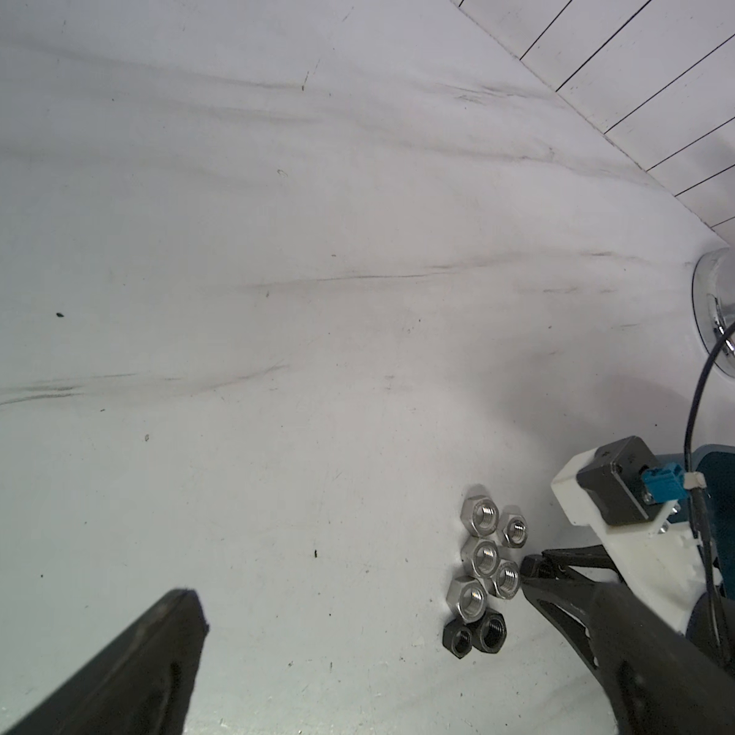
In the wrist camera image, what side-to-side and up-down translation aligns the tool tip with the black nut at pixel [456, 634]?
right 5 cm and down 18 cm
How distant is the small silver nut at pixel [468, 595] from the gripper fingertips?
22 cm
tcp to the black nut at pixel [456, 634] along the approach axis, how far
10 cm
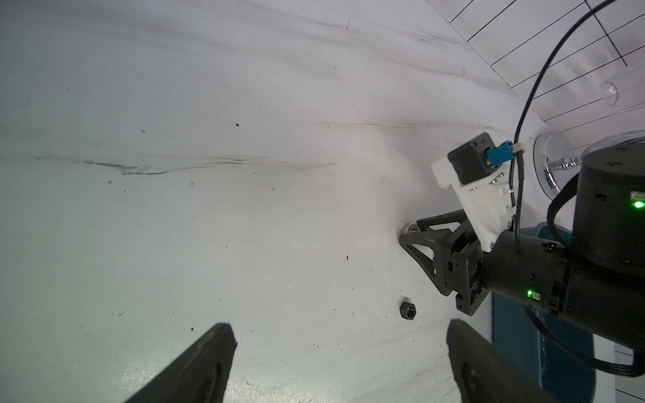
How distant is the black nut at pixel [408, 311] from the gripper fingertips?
23 cm
